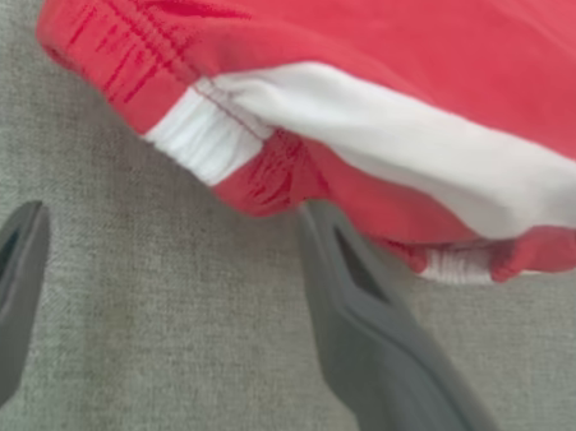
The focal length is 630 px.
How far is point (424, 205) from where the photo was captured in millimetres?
143

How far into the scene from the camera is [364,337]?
0.275 ft

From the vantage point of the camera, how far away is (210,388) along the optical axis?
15.4 cm

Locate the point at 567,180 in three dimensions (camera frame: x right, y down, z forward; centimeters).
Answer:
(6.3, -0.8, 15.4)

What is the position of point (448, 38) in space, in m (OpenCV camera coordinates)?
(0.044, -0.049, 0.181)

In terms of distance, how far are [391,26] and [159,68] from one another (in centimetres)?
8.0

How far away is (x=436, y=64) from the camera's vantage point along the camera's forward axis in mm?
175

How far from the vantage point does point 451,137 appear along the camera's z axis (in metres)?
0.133

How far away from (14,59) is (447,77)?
11.4 cm

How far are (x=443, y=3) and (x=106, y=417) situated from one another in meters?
0.144

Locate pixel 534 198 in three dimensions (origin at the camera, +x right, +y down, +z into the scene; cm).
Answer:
(5.3, -0.4, 14.7)

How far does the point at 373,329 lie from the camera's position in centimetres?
8.4

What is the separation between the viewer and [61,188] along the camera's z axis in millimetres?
144

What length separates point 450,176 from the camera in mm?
133

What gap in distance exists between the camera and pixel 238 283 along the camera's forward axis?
168 mm
